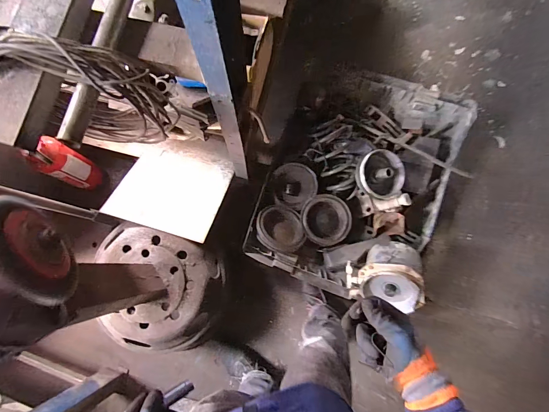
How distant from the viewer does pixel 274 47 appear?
117.7cm

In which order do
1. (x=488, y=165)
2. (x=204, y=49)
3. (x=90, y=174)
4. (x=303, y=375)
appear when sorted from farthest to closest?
(x=488, y=165) → (x=90, y=174) → (x=303, y=375) → (x=204, y=49)

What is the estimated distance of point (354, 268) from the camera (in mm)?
1222

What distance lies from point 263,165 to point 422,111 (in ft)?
2.213

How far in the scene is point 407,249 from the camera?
1207 mm

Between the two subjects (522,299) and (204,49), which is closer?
(204,49)

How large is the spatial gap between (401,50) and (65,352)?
79.49 inches

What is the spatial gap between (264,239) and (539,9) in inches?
63.47

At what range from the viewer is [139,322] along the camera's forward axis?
105.9cm

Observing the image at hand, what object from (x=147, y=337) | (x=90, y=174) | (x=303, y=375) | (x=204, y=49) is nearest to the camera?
(x=204, y=49)

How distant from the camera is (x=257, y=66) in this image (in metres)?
1.021

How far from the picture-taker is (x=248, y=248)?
1.244 m

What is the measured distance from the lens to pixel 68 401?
996 millimetres

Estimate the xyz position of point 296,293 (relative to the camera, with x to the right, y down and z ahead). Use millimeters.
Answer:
(86, 369, 1364)

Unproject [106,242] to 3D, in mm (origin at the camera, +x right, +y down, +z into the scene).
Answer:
(-627, 138, 1141)

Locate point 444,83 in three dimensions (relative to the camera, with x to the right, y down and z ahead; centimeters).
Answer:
(76.2, -55.6, 153.6)

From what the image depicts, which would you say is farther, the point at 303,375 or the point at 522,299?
the point at 522,299

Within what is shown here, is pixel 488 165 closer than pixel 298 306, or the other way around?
pixel 298 306

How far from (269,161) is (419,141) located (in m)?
0.616

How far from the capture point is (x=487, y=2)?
157.0 cm

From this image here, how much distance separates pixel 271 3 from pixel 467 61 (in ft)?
3.365

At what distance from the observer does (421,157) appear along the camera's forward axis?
132.7 centimetres

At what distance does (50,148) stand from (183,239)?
0.575 meters
